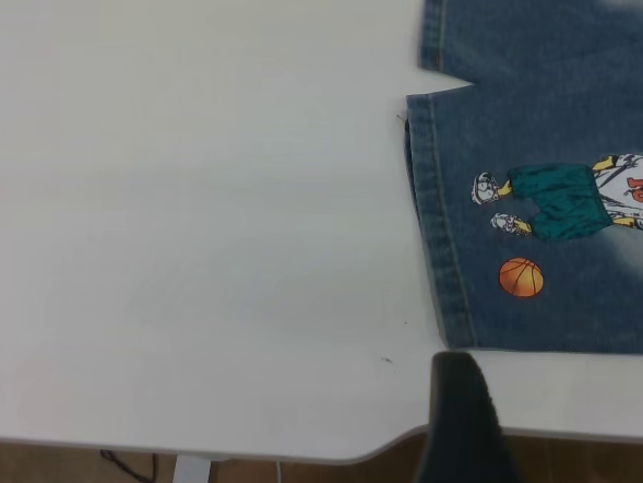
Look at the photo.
Need the closer of the surface at (x=309, y=226) and the surface at (x=567, y=436) to the camera.
(A) the surface at (x=567, y=436)
(B) the surface at (x=309, y=226)
-> A
Straight-line distance, the surface at (x=309, y=226) to the surface at (x=419, y=345)?
(A) 11.4 cm
(B) 16.4 cm
(C) 5.5 cm
(D) 7.9 cm
-> A
Give me the depth of the surface at (x=419, y=345).
(A) 40.1 cm
(B) 10.2 cm
(C) 5.2 cm
(D) 20.3 cm
-> A
distance from camera to the surface at (x=21, y=168)?
(A) 52.1 cm
(B) 85.3 cm
(C) 31.9 cm
-> A
